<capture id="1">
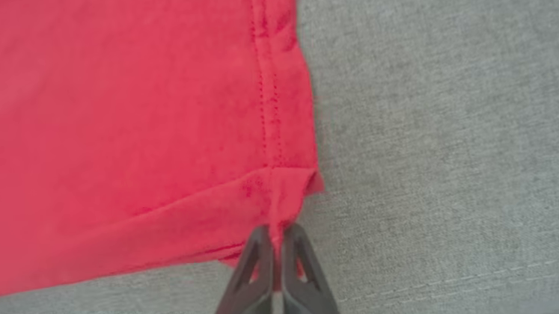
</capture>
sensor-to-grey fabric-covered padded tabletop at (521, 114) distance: 13.6 cm.
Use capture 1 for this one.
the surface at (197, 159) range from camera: 14.9 cm.
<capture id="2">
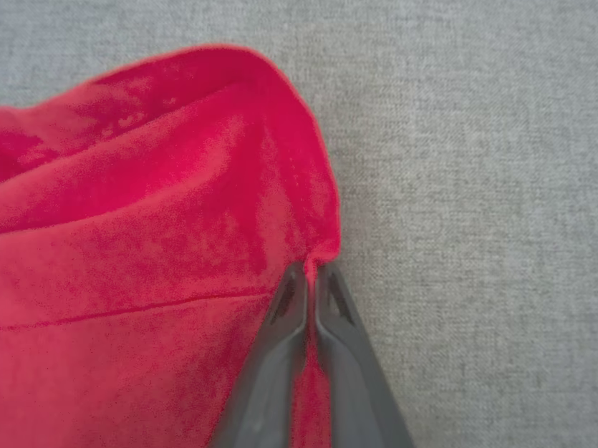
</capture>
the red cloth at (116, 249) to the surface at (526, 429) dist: 12.5 cm.
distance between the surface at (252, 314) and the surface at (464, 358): 6.1 cm.
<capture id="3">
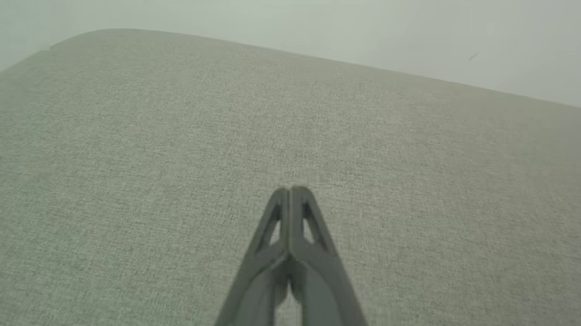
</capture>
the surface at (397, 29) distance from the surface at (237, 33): 26.8 cm.
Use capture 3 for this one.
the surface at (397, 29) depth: 59.8 cm.
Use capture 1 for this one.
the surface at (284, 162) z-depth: 14.3 cm.
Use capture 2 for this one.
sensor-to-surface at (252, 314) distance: 9.8 cm.
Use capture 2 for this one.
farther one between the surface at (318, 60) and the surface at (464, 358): The surface at (318, 60).
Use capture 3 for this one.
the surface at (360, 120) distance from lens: 31.1 cm.
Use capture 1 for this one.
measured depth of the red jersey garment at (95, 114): 16.0 cm.
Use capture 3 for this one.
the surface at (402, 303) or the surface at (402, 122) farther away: The surface at (402, 122).
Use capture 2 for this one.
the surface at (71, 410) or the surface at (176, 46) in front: The surface at (71, 410).
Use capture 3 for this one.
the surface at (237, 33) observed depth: 62.0 cm.
